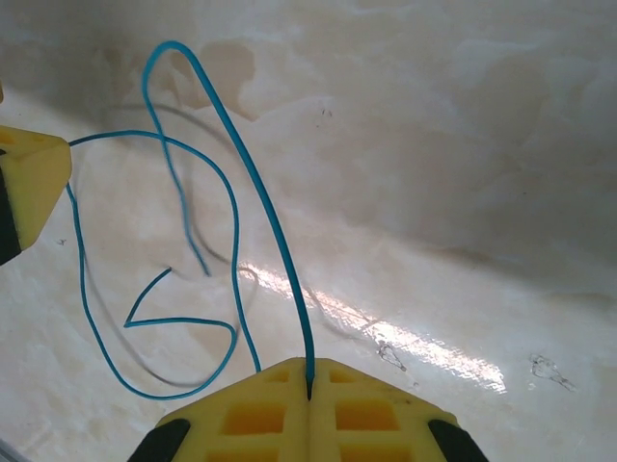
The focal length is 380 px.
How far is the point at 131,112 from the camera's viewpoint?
166 mm

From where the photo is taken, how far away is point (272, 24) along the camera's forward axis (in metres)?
0.134

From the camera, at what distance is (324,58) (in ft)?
0.427

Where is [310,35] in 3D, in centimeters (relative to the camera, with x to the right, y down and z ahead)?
(0.1, -6.9, 13.0)

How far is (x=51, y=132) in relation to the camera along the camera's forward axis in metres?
0.187

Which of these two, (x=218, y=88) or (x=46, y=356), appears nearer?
(x=218, y=88)

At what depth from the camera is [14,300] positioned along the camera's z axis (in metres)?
0.228

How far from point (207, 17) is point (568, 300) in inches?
6.31

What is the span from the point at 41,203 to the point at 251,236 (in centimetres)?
7.3

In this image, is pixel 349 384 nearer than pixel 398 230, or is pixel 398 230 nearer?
pixel 349 384

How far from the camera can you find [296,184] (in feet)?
0.473

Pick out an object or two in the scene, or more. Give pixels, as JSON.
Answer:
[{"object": "blue cable", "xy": [257, 180]}]

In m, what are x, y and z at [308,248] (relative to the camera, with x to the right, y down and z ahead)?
(0.000, 0.005, 0.148)

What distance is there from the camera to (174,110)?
0.157m

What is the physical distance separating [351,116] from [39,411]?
0.270 m

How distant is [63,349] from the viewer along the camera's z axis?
22.1 cm

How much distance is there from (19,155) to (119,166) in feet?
0.211
